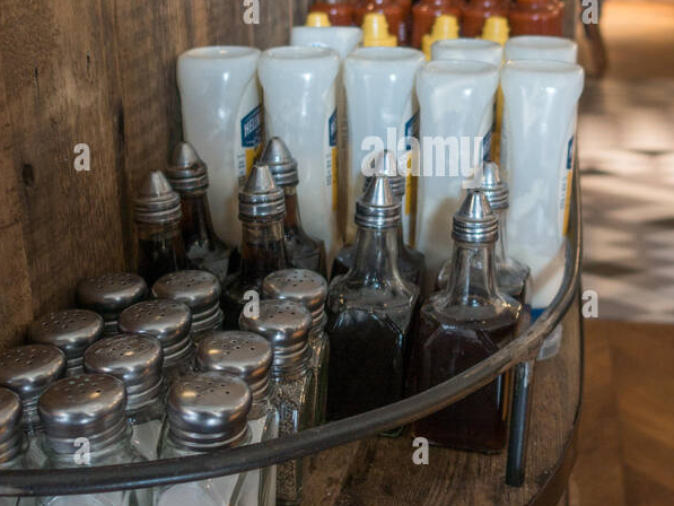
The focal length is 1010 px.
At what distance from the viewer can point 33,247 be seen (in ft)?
2.91

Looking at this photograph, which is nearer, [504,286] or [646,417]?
[504,286]

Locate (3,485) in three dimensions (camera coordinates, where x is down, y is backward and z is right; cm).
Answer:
(15, -66, -21)

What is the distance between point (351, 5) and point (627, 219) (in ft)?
7.81

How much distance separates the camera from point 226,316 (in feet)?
3.22

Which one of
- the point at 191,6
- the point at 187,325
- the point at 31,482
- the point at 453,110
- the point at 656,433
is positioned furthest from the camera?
the point at 656,433

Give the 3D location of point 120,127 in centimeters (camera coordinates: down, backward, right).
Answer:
(-13, -106, -22)

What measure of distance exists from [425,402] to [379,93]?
418 millimetres

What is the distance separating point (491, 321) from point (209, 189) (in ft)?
1.21

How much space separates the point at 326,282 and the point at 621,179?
3.51m

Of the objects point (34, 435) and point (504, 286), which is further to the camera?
point (504, 286)

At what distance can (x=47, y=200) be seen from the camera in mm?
910

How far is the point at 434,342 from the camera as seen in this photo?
0.89 metres

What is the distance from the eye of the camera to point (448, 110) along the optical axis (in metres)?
1.00

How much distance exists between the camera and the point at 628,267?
10.5ft

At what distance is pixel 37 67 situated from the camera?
2.90 ft

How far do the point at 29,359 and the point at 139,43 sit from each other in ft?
1.42

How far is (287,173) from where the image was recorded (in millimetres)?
948

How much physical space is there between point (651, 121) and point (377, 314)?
455cm

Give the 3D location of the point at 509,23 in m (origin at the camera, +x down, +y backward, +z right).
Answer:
(-0.37, -1.58, 0.28)

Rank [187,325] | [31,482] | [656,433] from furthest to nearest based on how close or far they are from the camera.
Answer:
[656,433] > [187,325] > [31,482]

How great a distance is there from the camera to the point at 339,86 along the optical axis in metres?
1.14
